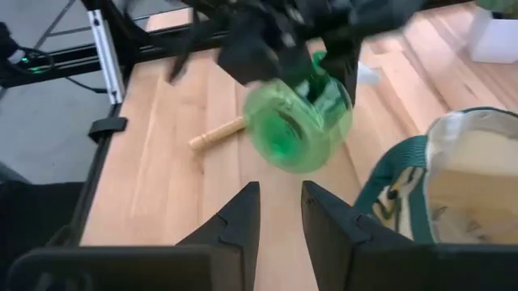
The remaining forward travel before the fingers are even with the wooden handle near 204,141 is 23.4 centimetres.
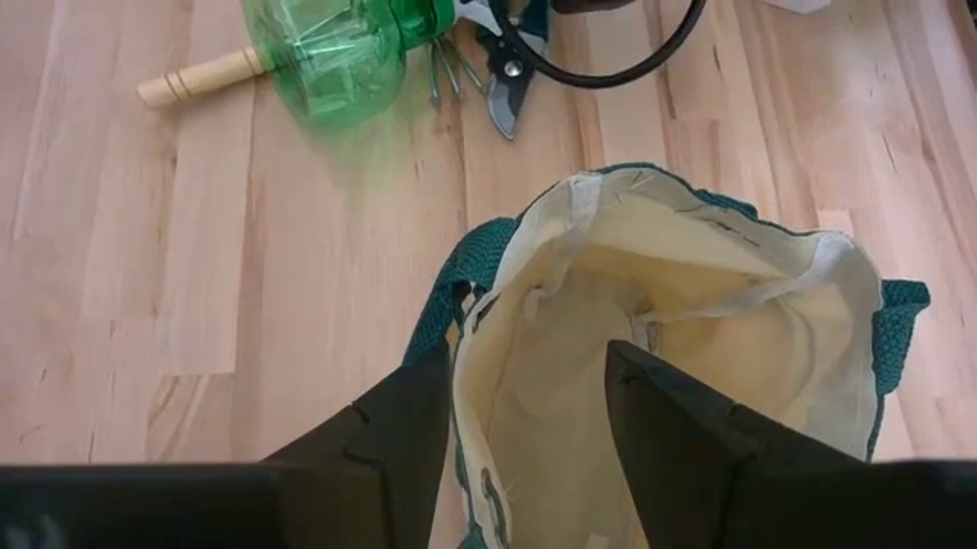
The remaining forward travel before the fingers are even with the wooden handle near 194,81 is 23.8 centimetres.
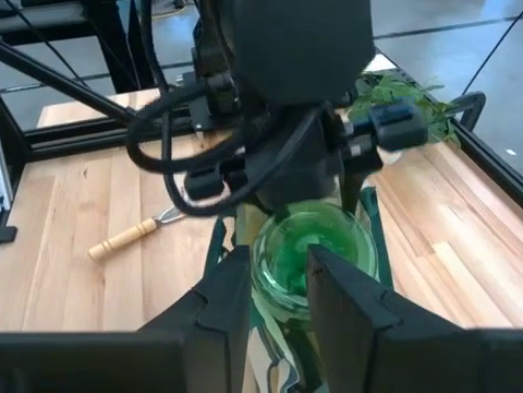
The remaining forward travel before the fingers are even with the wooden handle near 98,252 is 30.3 centimetres.
